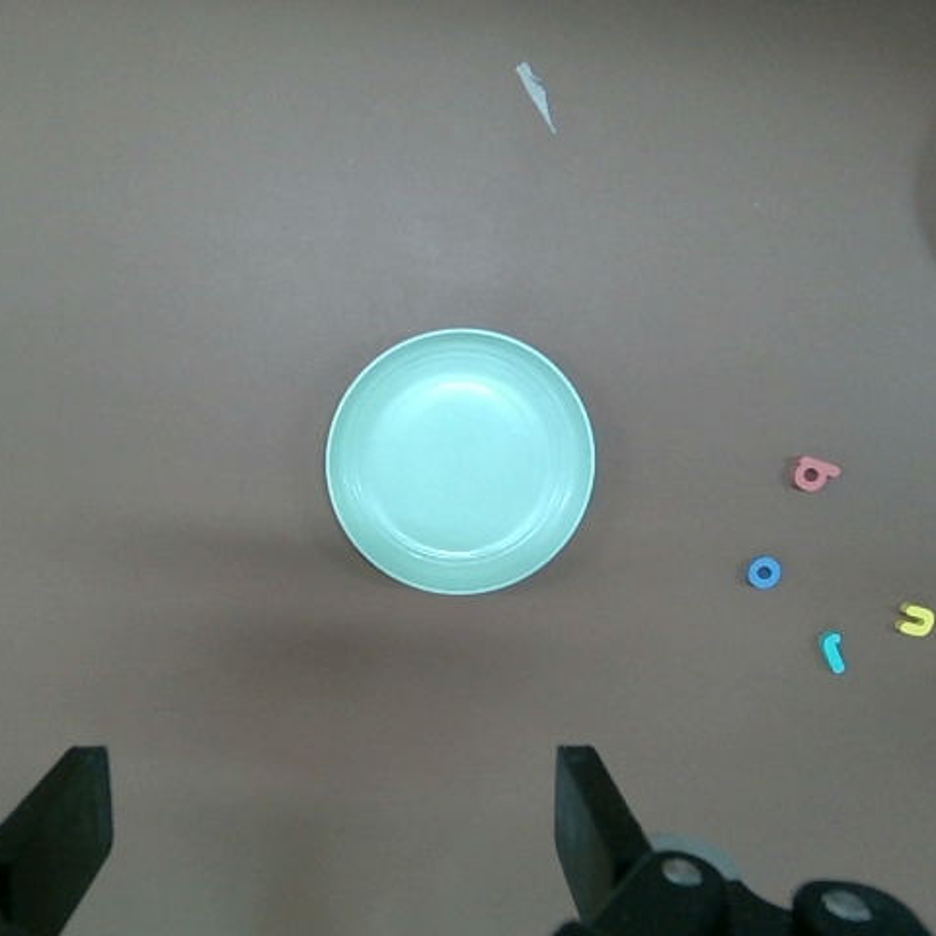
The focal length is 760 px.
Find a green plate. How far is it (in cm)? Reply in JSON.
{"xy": [461, 437], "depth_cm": 57.3}
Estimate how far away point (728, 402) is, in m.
0.58
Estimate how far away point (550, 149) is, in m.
0.55
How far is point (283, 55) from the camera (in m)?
0.54
